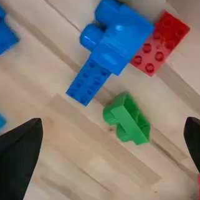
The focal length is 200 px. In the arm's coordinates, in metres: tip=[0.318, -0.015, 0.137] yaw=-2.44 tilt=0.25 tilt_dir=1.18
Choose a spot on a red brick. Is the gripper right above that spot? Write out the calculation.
Red brick: at (161, 42)
Spot straight below the gripper: (134, 59)
Offset right in the picture ≈ 0.026 m
Offset up in the picture ≈ 0.019 m
Picture right, in the arm's axes = (cos(yaw), sin(yaw)) = (cos(-2.44), sin(-2.44)) = (-0.764, -0.645)
Picture up, in the arm's axes = (-sin(yaw), cos(yaw)) = (0.645, -0.764)
Move = offset right * picture right + offset up * picture up = 0.026 * (-0.764, -0.645) + 0.019 * (0.645, -0.764) = (-0.008, -0.031) m
Target = tip + move = (0.318, -0.015) + (-0.008, -0.031) = (0.310, -0.046) m
Distance to move = sqrt((-0.008)^2 + (-0.031)^2) = 0.032 m
Lined up (within 0.02 m)? 0.032 >= 0.02, so no
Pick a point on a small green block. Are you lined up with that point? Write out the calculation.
Small green block: at (128, 118)
Spot straight below the gripper: (134, 59)
Offset right in the picture ≈ -0.002 m
Offset up in the picture ≈ -0.070 m
Picture right, in the arm's axes = (cos(yaw), sin(yaw)) = (cos(-2.44), sin(-2.44)) = (-0.764, -0.645)
Picture up, in the arm's axes = (-sin(yaw), cos(yaw)) = (0.645, -0.764)
Move = offset right * picture right + offset up * picture up = -0.002 * (-0.764, -0.645) + (-0.070) * (0.645, -0.764) = (-0.044, 0.055) m
Target = tip + move = (0.318, -0.015) + (-0.044, 0.055) = (0.274, 0.040) m
Distance to move = sqrt((-0.044)^2 + 0.055^2) = 0.070 m
Lined up (within 0.02 m)? 0.070 >= 0.02, so no
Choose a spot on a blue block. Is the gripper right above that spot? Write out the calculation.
Blue block: at (109, 42)
Spot straight below the gripper: (134, 59)
Offset right in the picture ≈ -0.026 m
Offset up in the picture ≈ 0.018 m
Picture right, in the arm's axes = (cos(yaw), sin(yaw)) = (cos(-2.44), sin(-2.44)) = (-0.764, -0.645)
Picture up, in the arm's axes = (-sin(yaw), cos(yaw)) = (0.645, -0.764)
Move = offset right * picture right + offset up * picture up = -0.026 * (-0.764, -0.645) + 0.018 * (0.645, -0.764) = (0.031, 0.003) m
Target = tip + move = (0.318, -0.015) + (0.031, 0.003) = (0.349, -0.012) m
Distance to move = sqrt(0.031^2 + 0.003^2) = 0.031 m
Lined up (within 0.02 m)? 0.031 >= 0.02, so no
